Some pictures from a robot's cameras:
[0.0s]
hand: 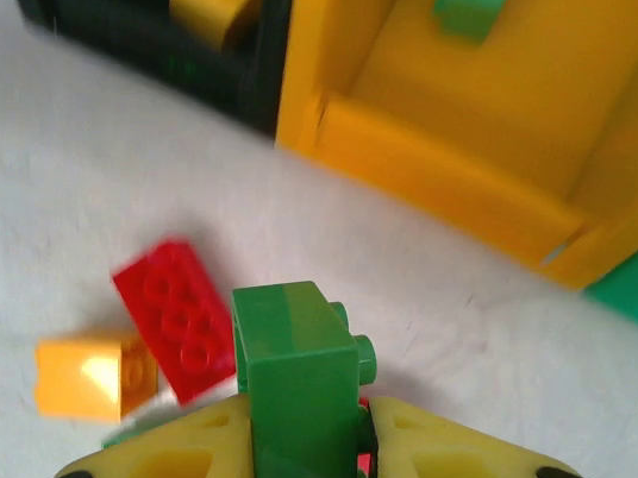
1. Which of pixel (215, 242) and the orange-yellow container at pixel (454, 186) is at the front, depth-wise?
the orange-yellow container at pixel (454, 186)
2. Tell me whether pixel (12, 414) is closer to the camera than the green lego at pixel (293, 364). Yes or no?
no
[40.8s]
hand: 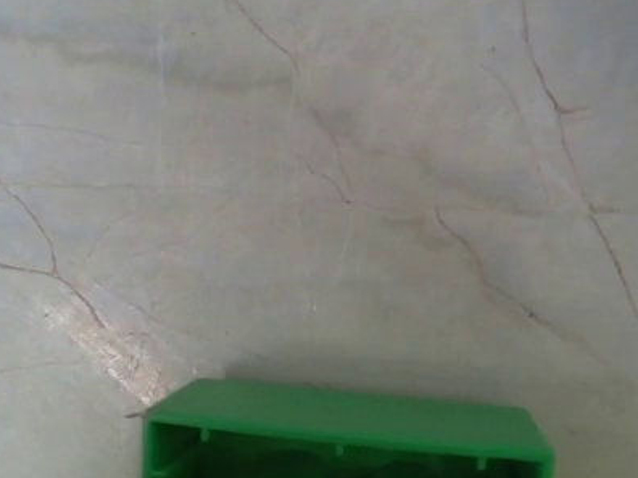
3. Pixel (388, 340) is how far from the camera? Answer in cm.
approximately 9 cm
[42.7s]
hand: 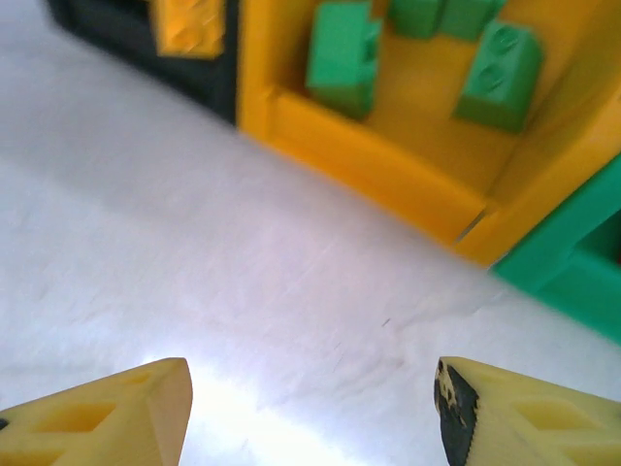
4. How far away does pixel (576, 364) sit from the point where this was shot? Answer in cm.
approximately 17 cm
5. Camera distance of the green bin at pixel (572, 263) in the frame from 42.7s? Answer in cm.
approximately 13 cm
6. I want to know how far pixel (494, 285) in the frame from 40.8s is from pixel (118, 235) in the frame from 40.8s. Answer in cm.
approximately 6 cm
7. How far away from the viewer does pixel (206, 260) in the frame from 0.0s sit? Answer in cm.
approximately 21 cm
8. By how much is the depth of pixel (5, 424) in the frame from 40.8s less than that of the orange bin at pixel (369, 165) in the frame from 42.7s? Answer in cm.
5 cm
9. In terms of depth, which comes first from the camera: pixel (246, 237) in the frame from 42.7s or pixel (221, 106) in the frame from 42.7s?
pixel (221, 106) in the frame from 42.7s
